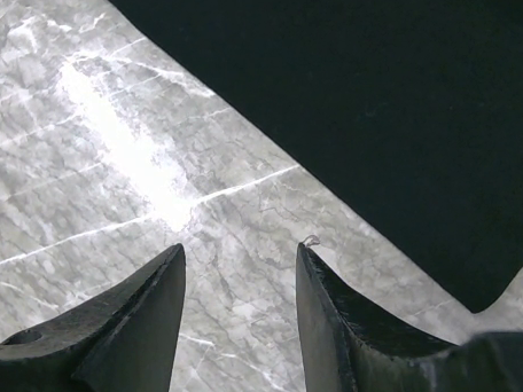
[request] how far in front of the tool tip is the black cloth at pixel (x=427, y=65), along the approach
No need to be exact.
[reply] 0.13 meters ahead.
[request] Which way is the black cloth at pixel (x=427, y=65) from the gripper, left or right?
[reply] Going by the photo, right.
